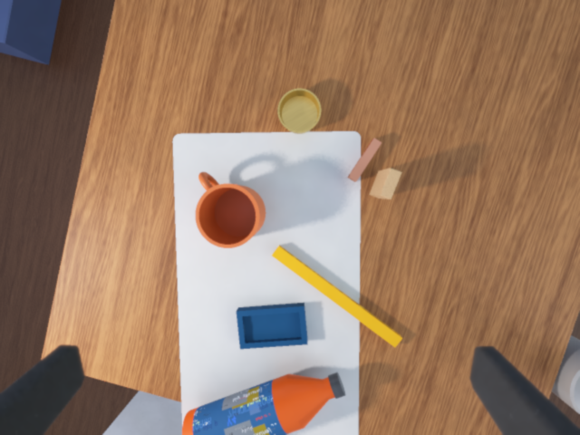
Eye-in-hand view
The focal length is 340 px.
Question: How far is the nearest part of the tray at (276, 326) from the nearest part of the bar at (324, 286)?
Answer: Approximately 3 cm.

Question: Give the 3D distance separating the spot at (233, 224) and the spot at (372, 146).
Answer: Approximately 22 cm.

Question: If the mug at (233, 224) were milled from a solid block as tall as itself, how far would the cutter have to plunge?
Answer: Approximately 7 cm.

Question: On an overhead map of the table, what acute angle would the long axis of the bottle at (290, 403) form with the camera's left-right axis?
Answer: Approximately 22 degrees.

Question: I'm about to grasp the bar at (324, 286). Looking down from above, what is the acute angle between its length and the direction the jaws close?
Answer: Approximately 37 degrees.

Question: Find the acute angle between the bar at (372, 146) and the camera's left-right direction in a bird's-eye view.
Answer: Approximately 58 degrees.

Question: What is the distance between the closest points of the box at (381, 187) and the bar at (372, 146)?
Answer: Approximately 2 cm.

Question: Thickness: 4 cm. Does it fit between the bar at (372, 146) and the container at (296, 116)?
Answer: Yes.

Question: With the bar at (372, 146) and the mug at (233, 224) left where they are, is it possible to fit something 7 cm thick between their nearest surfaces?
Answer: Yes.

